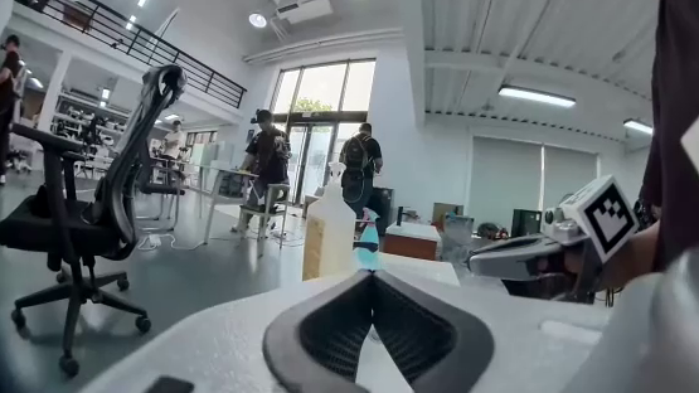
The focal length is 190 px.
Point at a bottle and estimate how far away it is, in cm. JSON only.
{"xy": [329, 218], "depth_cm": 34.3}
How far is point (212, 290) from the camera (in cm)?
88.3
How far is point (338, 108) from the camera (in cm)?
501.9
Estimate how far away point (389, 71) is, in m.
4.510
